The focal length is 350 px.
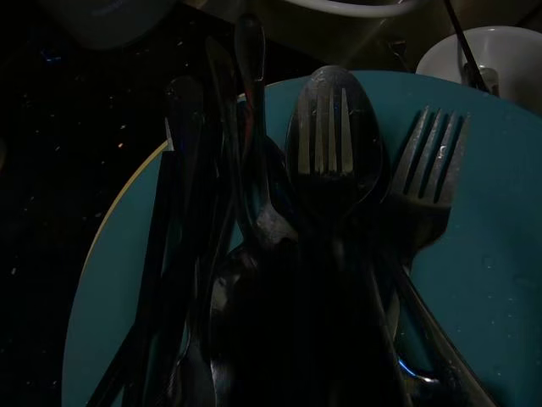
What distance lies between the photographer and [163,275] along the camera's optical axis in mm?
127

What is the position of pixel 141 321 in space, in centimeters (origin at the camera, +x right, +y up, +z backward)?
(-3.8, -3.4, -9.7)

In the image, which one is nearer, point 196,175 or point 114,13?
point 196,175

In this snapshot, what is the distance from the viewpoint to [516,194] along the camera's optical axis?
127mm

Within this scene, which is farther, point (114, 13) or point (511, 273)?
point (114, 13)

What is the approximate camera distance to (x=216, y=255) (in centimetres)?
13.1

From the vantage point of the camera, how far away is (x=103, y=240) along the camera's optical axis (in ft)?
0.517

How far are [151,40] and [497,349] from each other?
29.5cm

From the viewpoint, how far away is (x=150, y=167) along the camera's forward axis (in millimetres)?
168

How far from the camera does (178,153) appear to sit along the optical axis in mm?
157

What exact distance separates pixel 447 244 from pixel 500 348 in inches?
1.50

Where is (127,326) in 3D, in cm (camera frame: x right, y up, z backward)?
(-5.9, -5.0, -13.6)

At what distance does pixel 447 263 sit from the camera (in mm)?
129

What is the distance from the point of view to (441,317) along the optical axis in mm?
123

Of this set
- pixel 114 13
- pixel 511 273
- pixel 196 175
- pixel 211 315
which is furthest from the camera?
pixel 114 13

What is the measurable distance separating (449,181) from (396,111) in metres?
0.040

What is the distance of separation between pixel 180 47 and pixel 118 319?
206 mm

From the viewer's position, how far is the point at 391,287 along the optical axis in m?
0.119

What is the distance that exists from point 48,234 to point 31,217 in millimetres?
23

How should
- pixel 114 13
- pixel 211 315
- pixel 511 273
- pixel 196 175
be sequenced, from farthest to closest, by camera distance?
pixel 114 13 → pixel 196 175 → pixel 511 273 → pixel 211 315

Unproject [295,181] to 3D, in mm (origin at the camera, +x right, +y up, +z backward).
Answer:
(9, 8, -138)

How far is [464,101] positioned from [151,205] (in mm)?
144
